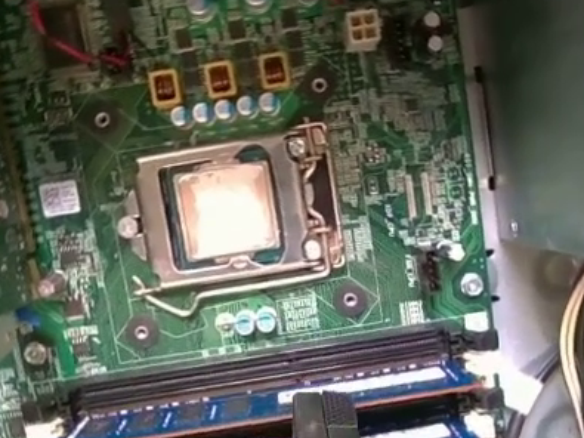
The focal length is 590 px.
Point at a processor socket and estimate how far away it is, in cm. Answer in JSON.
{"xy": [234, 212], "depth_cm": 19.8}
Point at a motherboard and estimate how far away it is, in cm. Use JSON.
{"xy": [161, 127], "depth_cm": 19.9}
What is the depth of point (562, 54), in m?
0.152
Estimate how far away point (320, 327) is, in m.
0.209
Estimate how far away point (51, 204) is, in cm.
20.2
